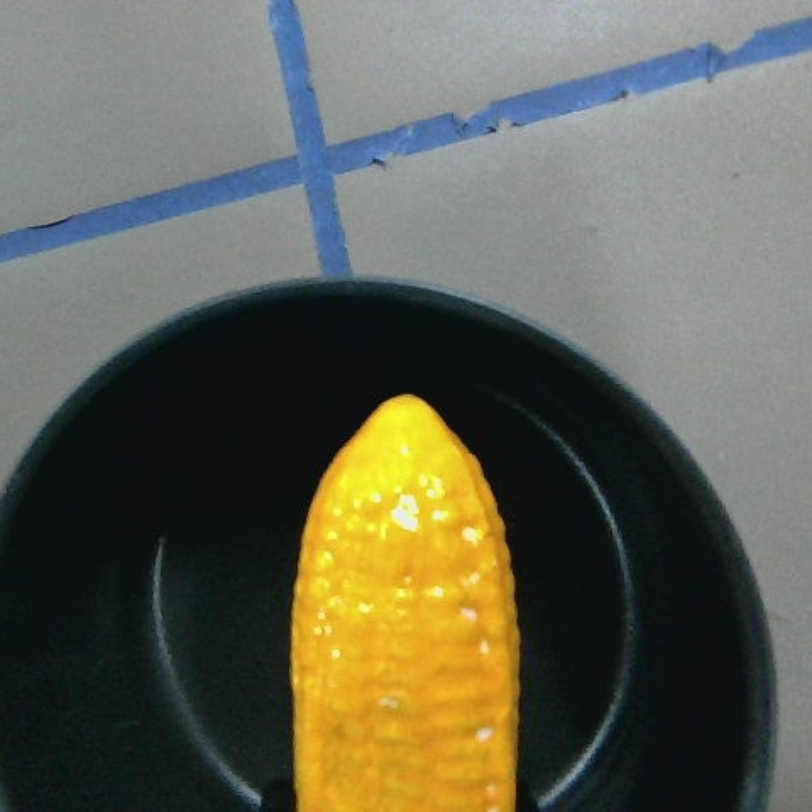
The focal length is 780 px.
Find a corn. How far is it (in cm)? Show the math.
Pixel: (403, 675)
Opposite edges: (295, 603), (513, 603)
Size in pixels = 513 - 295 = 218 px
True size: about 4.4 cm
Distance from the camera = focal length * true size / size in pixels = 780 * 4.4 / 218 = 15.7 cm
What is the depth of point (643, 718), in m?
0.220
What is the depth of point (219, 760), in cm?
24.5
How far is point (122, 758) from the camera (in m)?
0.227
